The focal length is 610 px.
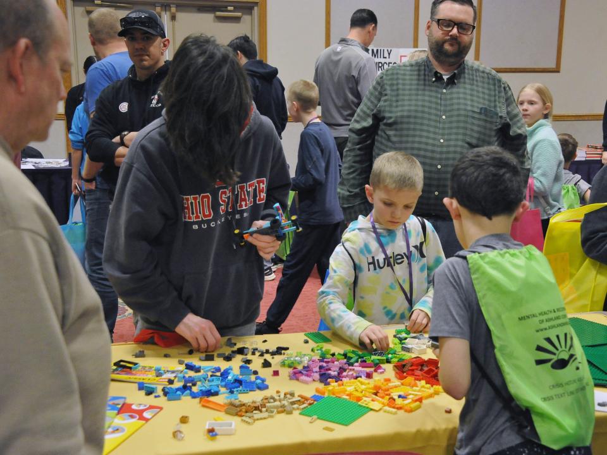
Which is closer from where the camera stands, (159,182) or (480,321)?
(480,321)

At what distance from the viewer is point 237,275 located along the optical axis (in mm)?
2062

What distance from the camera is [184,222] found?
196 cm

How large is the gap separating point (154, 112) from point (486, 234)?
194cm

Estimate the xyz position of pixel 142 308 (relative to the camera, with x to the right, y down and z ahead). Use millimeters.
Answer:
(-527, 264, 1982)

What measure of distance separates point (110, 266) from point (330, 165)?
2902 millimetres

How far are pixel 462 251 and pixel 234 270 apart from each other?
2.66 feet

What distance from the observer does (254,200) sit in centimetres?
212

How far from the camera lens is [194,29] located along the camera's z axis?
7.77 meters

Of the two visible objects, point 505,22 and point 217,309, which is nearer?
point 217,309

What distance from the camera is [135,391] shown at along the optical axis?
66.4 inches

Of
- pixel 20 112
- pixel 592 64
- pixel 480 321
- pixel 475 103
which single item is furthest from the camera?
pixel 592 64

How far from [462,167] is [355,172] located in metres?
1.53

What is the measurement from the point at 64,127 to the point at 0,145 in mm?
7436

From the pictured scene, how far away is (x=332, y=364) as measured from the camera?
6.12ft

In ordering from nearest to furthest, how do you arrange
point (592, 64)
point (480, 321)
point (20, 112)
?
point (20, 112)
point (480, 321)
point (592, 64)

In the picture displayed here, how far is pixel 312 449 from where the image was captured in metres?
1.43

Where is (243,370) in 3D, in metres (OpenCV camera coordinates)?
(-0.18, 0.43, 1.80)

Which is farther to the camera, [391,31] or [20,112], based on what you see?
[391,31]

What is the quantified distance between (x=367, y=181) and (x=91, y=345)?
2.38m

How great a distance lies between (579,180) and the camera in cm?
553

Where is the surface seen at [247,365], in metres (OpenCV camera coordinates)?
(-0.17, 0.42, 1.86)

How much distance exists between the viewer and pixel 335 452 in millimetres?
1440
